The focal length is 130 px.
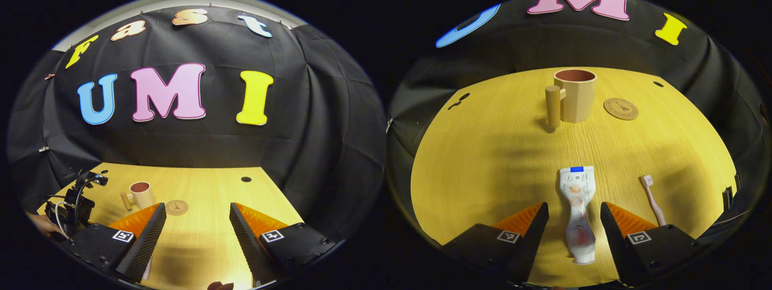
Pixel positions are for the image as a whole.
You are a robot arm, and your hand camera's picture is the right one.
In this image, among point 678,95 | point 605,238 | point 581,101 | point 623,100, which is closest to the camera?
point 605,238

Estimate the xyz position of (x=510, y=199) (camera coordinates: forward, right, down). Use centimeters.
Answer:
(16.2, -10.5, 9.4)

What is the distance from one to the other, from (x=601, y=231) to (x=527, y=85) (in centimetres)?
45.8

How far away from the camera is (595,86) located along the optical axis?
0.22 metres

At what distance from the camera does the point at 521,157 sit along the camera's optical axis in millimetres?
206

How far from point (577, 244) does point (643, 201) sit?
0.430 ft

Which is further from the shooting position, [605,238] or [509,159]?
[509,159]

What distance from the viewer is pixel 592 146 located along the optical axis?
23.1 centimetres

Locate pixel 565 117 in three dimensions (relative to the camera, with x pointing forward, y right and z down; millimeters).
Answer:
(254, -28, -61)

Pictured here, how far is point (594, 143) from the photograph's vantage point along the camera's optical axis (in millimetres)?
235

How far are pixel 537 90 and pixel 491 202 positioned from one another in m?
0.34

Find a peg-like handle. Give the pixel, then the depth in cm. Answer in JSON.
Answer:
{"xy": [553, 105], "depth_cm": 18.6}

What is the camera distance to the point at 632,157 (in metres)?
0.22

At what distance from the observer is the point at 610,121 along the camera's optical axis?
274 mm

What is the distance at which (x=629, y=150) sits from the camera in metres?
0.23

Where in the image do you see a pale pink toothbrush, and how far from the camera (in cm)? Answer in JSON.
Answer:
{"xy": [651, 199], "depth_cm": 17.1}

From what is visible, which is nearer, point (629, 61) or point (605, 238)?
point (605, 238)

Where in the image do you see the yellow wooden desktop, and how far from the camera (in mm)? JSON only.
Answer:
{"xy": [480, 160], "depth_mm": 192}

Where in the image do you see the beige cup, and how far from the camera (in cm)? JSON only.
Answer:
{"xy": [575, 94], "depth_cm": 20.5}

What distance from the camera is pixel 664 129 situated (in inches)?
10.98

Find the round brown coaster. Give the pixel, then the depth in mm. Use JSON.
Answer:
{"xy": [621, 108], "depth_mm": 301}

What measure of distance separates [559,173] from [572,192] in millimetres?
52

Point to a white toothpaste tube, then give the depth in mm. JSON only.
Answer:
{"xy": [579, 213], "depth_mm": 132}
